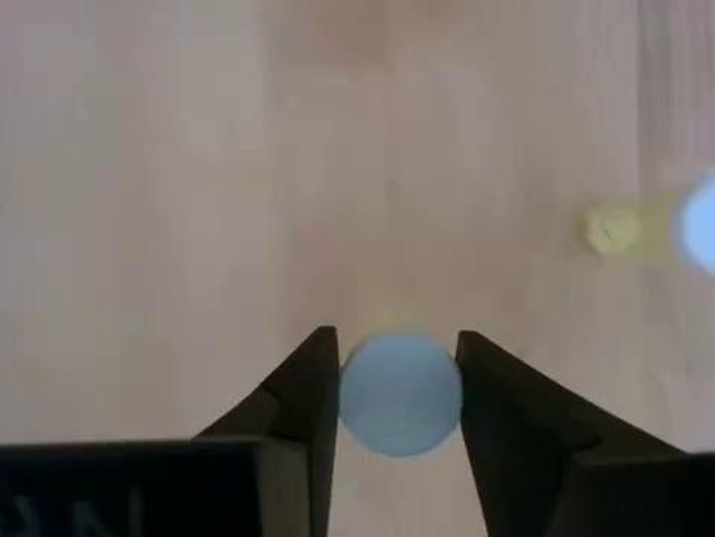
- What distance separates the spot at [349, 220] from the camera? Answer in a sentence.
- The spot at [349, 220] sits about 18 cm away.
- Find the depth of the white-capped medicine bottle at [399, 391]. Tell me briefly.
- 9 cm, roughly.
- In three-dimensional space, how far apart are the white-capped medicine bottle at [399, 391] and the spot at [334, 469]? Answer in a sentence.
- It's about 2 cm.
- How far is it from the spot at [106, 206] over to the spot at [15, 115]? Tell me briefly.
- ~4 cm
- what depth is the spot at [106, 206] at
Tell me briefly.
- Maybe 17 cm.
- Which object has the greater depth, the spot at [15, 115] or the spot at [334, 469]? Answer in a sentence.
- The spot at [15, 115] is the more distant one.
